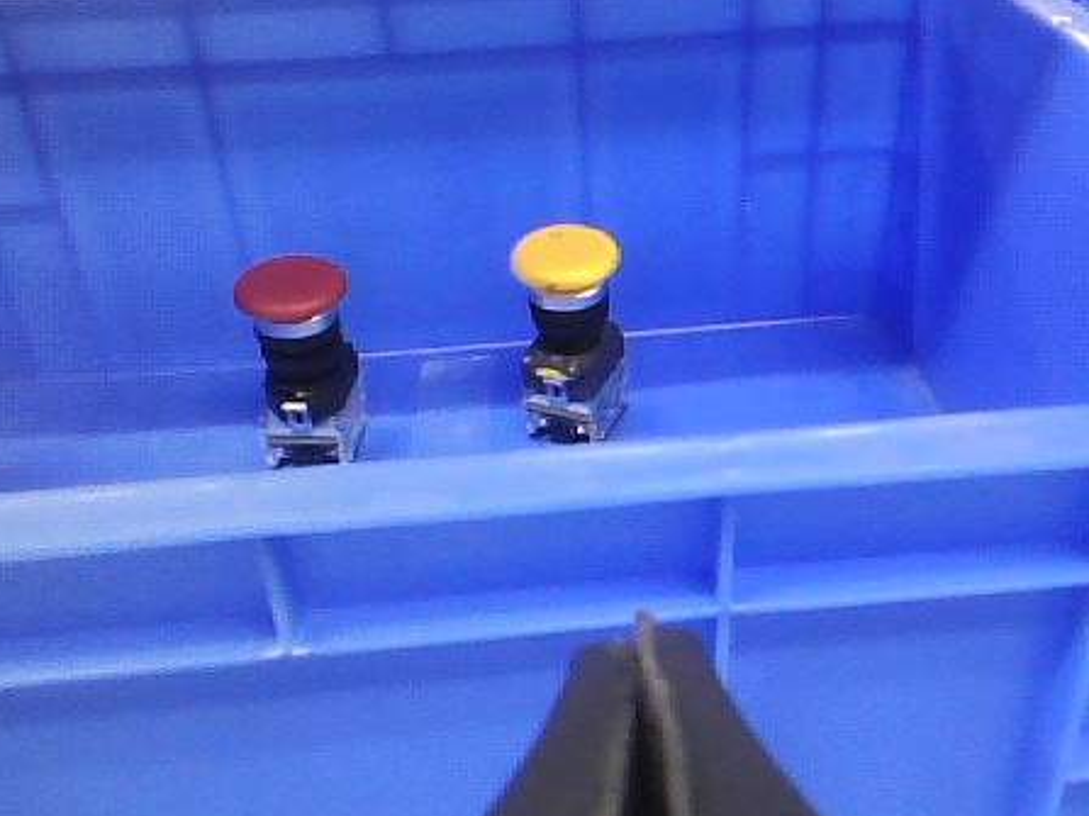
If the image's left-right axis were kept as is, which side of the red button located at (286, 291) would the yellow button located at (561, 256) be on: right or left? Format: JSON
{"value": "right"}

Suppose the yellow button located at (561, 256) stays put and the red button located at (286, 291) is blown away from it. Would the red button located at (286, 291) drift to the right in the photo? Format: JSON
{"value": "no"}

